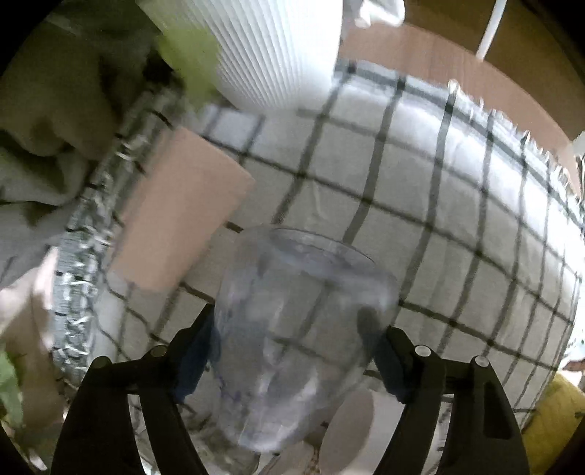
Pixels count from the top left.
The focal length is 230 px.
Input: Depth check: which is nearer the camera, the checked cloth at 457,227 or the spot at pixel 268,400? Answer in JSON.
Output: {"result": "spot at pixel 268,400"}
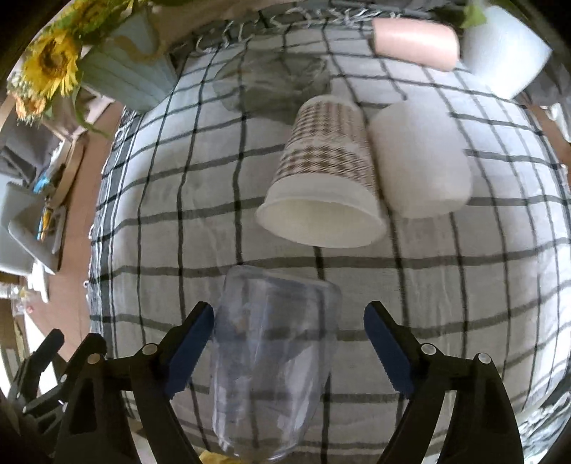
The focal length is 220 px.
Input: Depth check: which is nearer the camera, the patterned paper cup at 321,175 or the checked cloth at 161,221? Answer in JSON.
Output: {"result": "patterned paper cup"}
